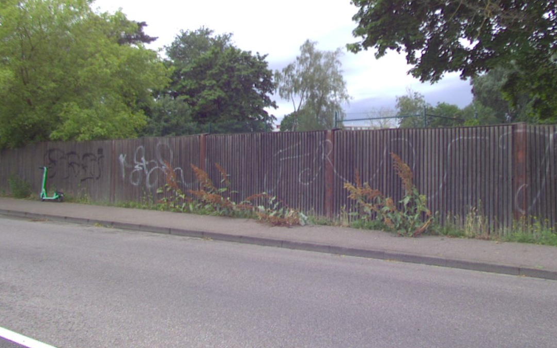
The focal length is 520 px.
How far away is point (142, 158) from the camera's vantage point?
50.7ft

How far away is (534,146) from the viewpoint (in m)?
9.08

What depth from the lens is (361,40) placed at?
16763 millimetres

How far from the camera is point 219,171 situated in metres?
13.6

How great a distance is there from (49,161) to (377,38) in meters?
12.2

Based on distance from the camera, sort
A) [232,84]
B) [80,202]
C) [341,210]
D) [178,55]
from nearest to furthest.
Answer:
[341,210] < [80,202] < [232,84] < [178,55]

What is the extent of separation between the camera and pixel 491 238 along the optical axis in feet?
30.3

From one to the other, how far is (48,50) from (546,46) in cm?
1680

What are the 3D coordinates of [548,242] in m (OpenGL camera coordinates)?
(4.54, -1.11, -8.71)

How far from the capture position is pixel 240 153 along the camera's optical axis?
13.1 m

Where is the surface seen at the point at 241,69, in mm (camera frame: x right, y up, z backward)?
(-4711, 12975, -64957)

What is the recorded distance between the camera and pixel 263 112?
236 feet

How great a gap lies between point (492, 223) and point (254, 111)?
59307 mm

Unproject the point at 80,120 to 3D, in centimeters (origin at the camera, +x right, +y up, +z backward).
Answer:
(-648, 171, -1682)

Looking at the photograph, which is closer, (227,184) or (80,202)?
(227,184)

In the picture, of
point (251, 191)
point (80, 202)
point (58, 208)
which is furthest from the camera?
point (80, 202)

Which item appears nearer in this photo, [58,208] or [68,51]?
[58,208]

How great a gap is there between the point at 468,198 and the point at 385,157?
186 centimetres

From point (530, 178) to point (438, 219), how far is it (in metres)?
1.76

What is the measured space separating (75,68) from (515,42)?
15.8 meters

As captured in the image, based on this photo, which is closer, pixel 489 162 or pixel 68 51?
pixel 489 162

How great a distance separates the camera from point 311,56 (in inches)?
3097

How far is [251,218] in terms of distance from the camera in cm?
1254
